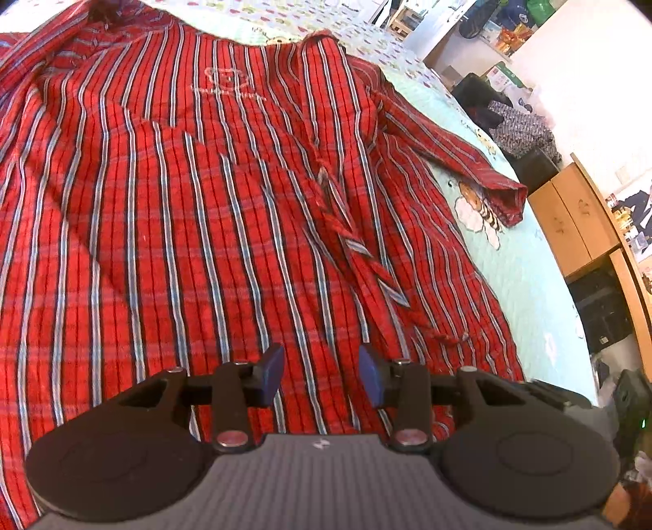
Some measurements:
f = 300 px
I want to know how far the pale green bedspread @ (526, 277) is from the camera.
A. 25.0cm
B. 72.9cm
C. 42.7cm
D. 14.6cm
C. 42.7cm
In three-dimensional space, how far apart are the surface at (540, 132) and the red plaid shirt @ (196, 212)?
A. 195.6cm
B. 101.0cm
A. 195.6cm
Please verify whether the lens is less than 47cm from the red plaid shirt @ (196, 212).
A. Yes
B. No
A. Yes
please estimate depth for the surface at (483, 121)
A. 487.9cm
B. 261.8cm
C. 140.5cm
C. 140.5cm
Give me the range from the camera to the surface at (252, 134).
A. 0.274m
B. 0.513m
A. 0.274m
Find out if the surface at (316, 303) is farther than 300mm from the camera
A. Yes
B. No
B. No
